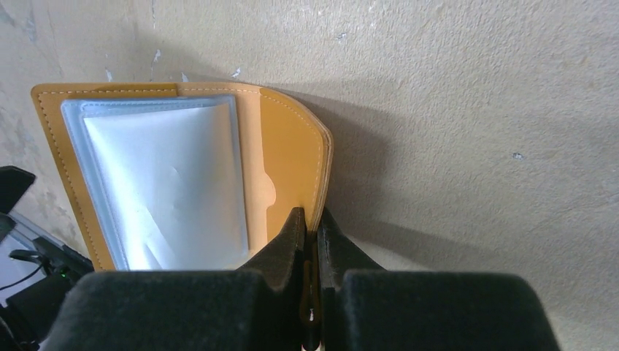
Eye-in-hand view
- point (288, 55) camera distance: 12.7 centimetres
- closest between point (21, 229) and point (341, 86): Point (341, 86)
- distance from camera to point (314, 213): 12.0 centimetres
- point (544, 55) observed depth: 8.7 centimetres
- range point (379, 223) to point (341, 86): 6.0 centimetres
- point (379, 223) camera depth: 13.8 centimetres
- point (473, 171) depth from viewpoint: 10.9 centimetres
